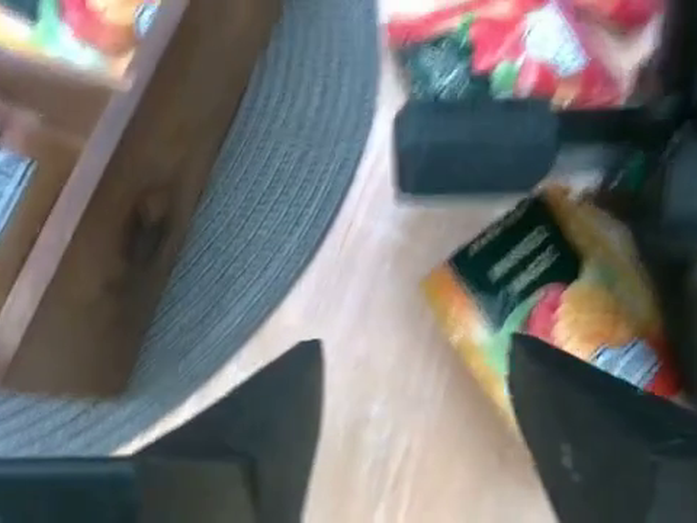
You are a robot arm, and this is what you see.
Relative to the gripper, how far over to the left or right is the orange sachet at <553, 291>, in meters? right 0.045 meters
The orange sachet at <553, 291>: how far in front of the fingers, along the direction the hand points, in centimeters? 3.2 centimeters
